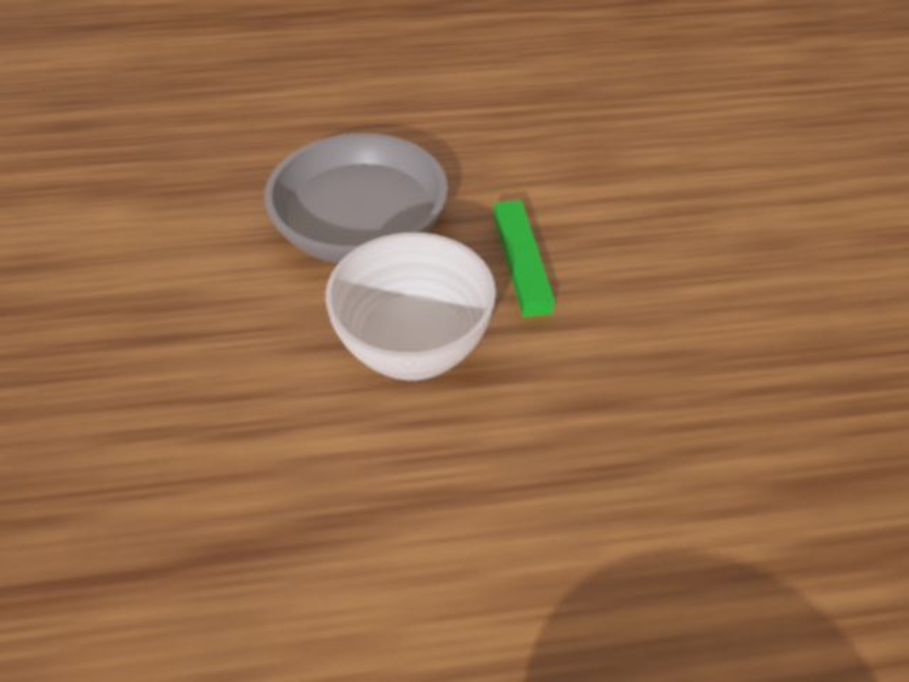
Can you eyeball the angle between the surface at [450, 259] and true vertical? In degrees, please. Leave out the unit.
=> 13
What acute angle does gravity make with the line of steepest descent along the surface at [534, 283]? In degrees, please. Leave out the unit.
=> 90
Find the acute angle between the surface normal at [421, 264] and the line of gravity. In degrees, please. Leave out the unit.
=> 70
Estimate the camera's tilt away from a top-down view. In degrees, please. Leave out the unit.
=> 39
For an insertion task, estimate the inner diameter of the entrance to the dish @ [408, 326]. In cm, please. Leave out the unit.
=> 6
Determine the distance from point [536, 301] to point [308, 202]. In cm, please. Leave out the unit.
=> 12
